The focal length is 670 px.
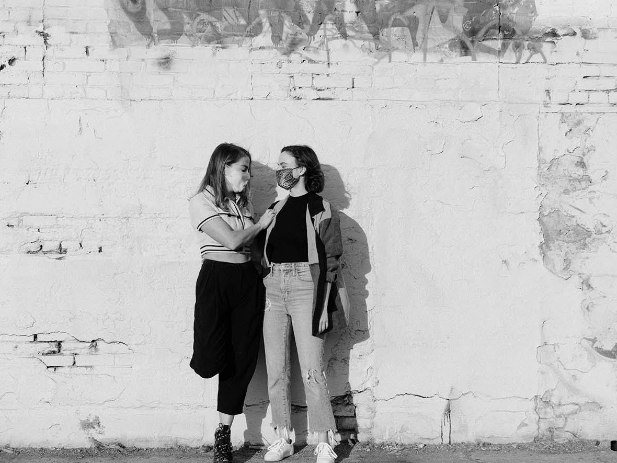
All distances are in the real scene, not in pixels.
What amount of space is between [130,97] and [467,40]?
93.3 inches

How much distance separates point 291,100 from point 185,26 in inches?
34.6

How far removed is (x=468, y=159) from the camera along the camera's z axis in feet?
15.4

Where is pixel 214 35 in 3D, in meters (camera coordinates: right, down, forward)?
(-0.65, -1.34, 4.58)

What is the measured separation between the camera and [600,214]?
186 inches

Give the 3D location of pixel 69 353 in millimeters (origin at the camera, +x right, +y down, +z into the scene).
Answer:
(-1635, 838, 4520)

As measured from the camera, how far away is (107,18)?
452 centimetres

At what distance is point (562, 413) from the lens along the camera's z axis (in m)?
4.69

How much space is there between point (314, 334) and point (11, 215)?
2205 mm

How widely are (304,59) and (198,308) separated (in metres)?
1.85

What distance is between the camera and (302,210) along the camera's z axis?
4.30 metres

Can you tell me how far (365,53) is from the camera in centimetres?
464

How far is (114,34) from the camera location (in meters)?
4.52

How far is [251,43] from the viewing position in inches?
181

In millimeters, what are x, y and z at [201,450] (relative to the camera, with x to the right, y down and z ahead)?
(-734, 1503, 4545)

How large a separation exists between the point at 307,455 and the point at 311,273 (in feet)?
4.10

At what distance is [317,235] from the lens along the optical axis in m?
4.24

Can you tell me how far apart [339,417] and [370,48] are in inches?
101
